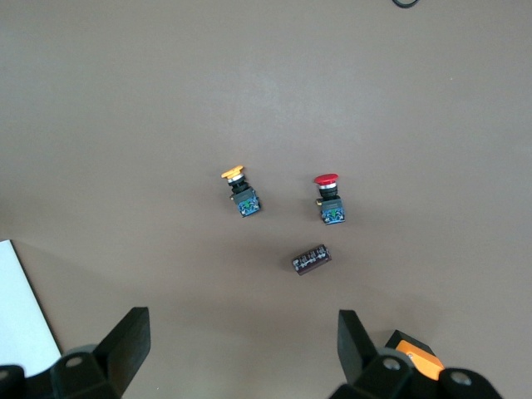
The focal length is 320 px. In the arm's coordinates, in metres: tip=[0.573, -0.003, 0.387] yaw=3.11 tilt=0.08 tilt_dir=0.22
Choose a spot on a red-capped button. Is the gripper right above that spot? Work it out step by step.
Red-capped button: pixel (327, 179)
Going straight down, the gripper lands at: (277, 204)
Offset right in the picture ≈ 0.082 m
Offset up in the picture ≈ 0.045 m
Picture right, in the arm's axes = (cos(yaw), sin(yaw)) = (cos(3.11), sin(3.11)) = (-1.000, 0.032)
Picture up, in the arm's axes = (-sin(yaw), cos(yaw)) = (-0.032, -1.000)
Move = offset right * picture right + offset up * picture up = 0.082 * (-1.000, 0.032) + 0.045 * (-0.032, -1.000) = (-0.083, -0.042) m
Goal = tip + move = (0.573, -0.003) + (-0.083, -0.042) = (0.490, -0.045) m
Length of the move = sqrt((-0.083)^2 + (-0.042)^2) = 0.093 m
Lined up (within 0.02 m)? 0.093 >= 0.02, so no
